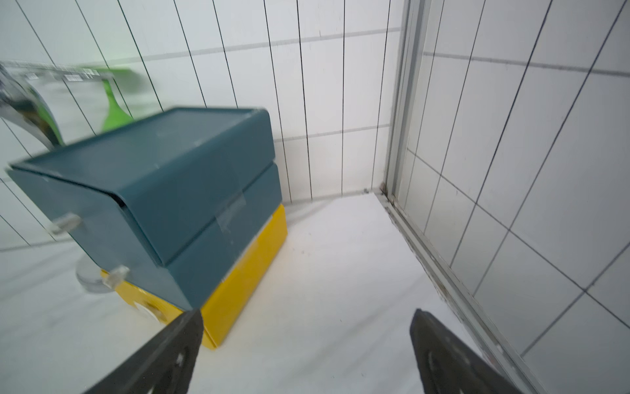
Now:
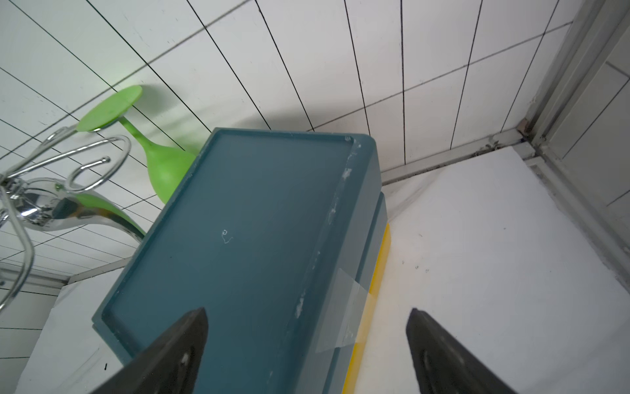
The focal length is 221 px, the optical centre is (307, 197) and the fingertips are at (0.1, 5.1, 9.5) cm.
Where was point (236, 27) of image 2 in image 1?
[209, 63]
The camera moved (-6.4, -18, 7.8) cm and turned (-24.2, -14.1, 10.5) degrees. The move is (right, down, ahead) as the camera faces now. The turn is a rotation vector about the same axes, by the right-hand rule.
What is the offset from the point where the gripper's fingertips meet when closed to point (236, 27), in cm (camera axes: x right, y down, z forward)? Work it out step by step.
Same point in image 1: (209, 63)
Lens distortion: small, but non-square pixels can throw off triangulation
Depth: about 22.6 cm
Right of the camera: about -7.3 cm
Down from the camera: about -16.2 cm
Offset = (right, down, depth) - fingertips = (-7.3, -16.2, 22.6) - (0.1, 5.1, 9.5) = (-7.4, -21.3, 13.1) cm
If I closed now, would that point be between the fingertips? no
